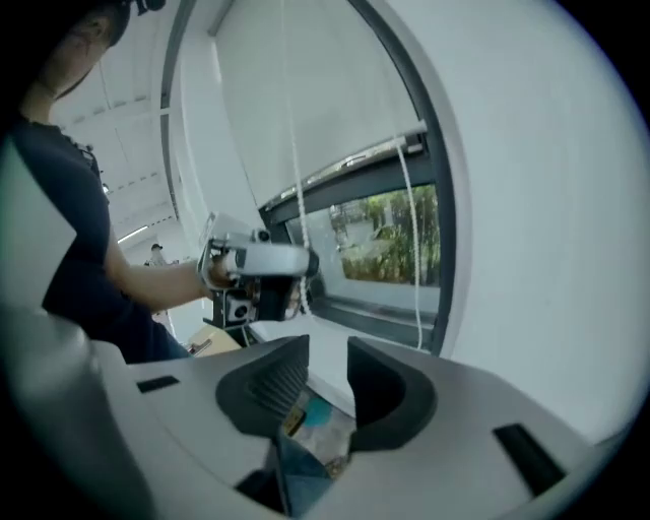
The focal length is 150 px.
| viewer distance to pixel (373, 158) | 34.4 cm |
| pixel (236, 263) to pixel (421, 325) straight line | 70.8 cm |
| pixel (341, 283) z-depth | 95.4 cm |
